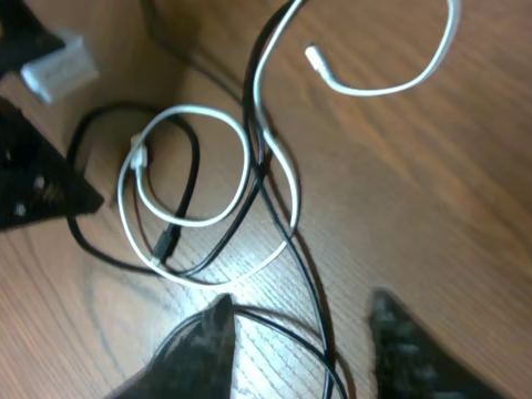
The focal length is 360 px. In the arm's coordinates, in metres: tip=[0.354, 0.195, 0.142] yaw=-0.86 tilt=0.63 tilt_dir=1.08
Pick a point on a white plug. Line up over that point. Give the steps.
White plug: pixel (61, 71)
Going straight down, the gripper lands at: (350, 284)
Offset right in the image ≈ -0.165 m
Offset up in the image ≈ 0.127 m
Image right, in the arm's axes = (cos(yaw), sin(yaw)) = (cos(-0.86), sin(-0.86)) = (0.652, -0.758)
Image up, in the arm's axes = (-sin(yaw), cos(yaw)) = (0.758, 0.652)
Move = offset right × image right + offset up × image up = -0.165 × (0.652, -0.758) + 0.127 × (0.758, 0.652) = (-0.011, 0.208) m
New position = tip + move = (0.354, 0.195) + (-0.011, 0.208) = (0.343, 0.403) m
Length of the move = √((-0.011)² + 0.208²) = 0.208 m
Lined up before the move (within 0.02 m)? 0.208 ≥ 0.02, so no
